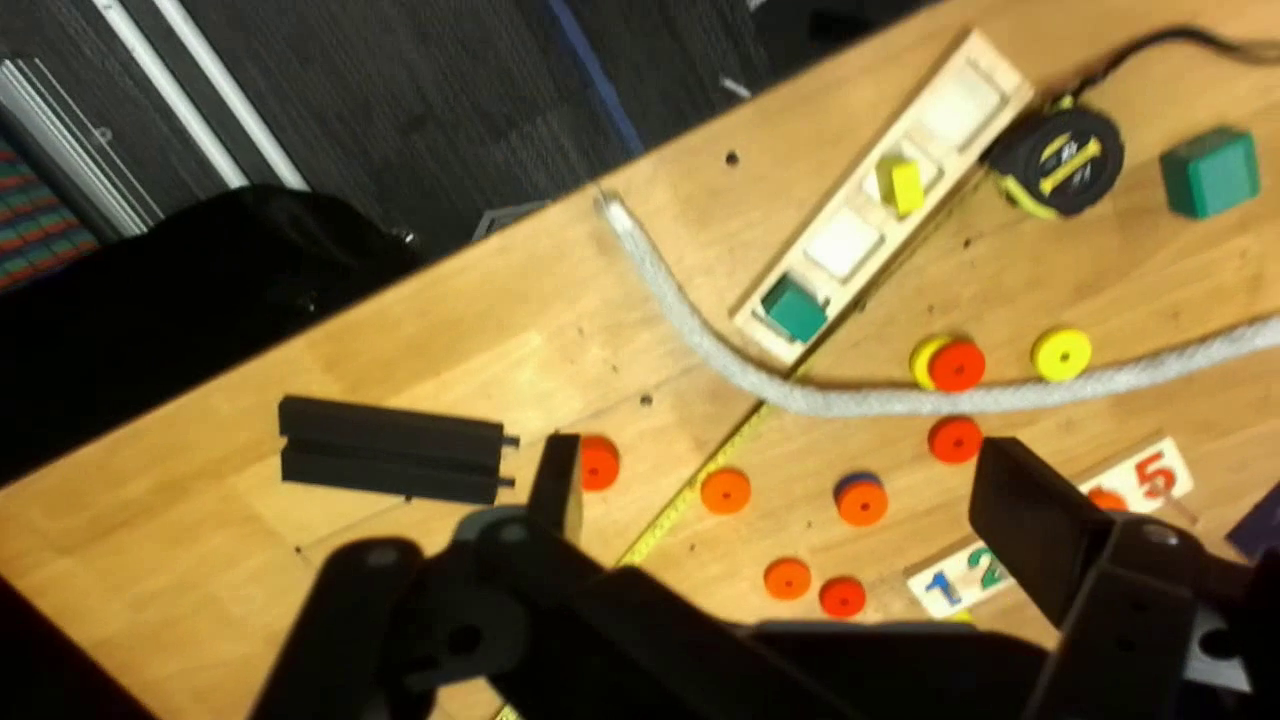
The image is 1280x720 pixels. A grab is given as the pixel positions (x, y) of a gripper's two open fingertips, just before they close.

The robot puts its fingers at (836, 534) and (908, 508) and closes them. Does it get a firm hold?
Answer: No

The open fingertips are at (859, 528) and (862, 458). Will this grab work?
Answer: Yes

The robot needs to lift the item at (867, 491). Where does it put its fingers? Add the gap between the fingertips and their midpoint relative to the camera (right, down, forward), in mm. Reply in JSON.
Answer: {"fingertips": [[823, 508], [895, 479]], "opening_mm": 57, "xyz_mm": [162, 98, 552]}

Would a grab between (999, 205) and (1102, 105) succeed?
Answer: Yes

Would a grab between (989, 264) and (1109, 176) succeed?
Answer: No

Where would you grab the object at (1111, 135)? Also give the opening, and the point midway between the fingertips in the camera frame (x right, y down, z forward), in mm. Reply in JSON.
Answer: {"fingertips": [[992, 206], [1112, 106]], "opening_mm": 83, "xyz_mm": [244, -124, 440]}

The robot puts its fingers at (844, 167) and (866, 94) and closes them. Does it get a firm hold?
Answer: No

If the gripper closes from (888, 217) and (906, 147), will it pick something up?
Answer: Yes

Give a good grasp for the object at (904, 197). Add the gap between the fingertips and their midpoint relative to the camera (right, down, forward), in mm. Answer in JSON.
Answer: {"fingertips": [[864, 193], [929, 173]], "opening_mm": 40, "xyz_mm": [155, -110, 448]}

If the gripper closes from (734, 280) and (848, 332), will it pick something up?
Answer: Yes

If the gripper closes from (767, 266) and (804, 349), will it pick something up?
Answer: Yes

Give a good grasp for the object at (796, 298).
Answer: [[769, 332], [819, 277]]

